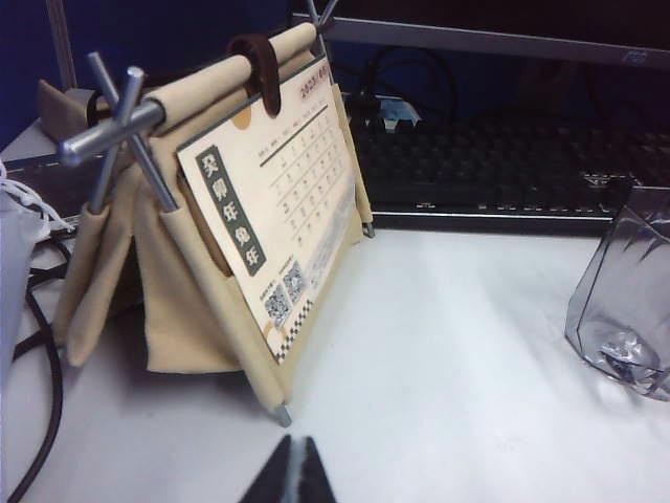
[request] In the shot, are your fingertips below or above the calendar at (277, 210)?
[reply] below
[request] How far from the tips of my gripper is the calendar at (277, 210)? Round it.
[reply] 16 centimetres
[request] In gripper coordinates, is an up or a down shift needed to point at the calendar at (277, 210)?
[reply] down
